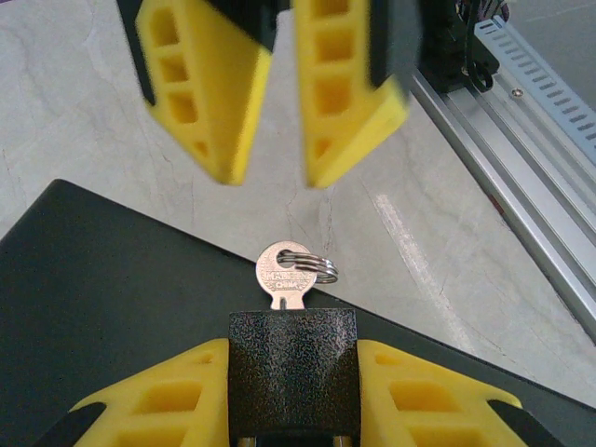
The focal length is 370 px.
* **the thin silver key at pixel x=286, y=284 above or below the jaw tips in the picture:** above
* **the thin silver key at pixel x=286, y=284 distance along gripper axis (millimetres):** 17
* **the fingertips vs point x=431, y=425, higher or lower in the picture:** higher
